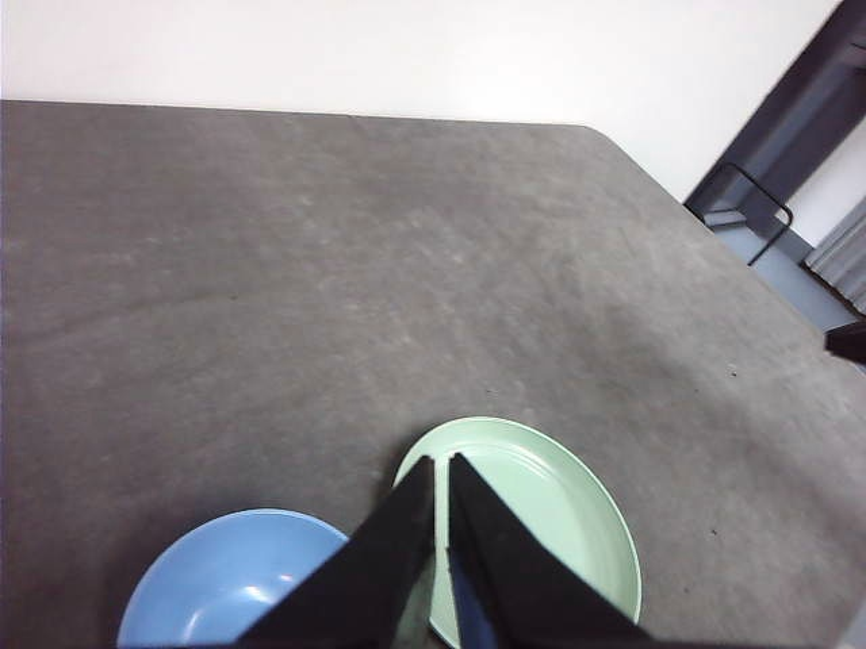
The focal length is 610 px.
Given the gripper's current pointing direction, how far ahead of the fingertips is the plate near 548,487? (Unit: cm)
32.6 cm
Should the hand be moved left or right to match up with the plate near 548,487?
Right
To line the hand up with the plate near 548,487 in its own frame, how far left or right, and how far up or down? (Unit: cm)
Right 8.6 cm, down 23.4 cm
